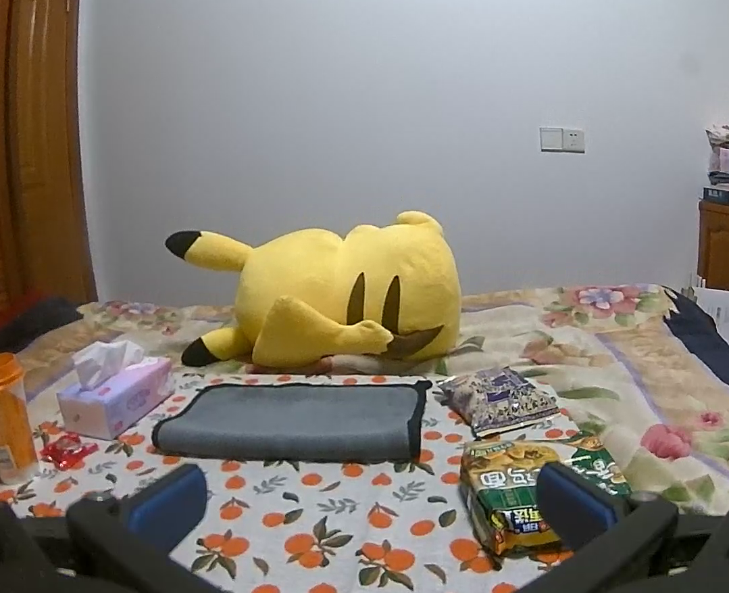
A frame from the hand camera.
Operator: how far is the spot at [354, 513] from the spot at [618, 5] in real life
[meters] Reply in plain English.
Robot: They're about 2.05 m apart.
Operator: Quick one: depth of the spot at [354, 513] (meters)? Reply in plain English.
Robot: The spot at [354, 513] sits about 0.41 m away.
Operator: Distance from camera: which is greater, the spot at [109, 219] or the spot at [339, 43]? Reply in plain English.
Robot: Farther: the spot at [109, 219]
Operator: Please tell me the depth of the spot at [428, 201] as seen from the camera. [meters] Reply in plain English.
Robot: Depth: 1.84 m.
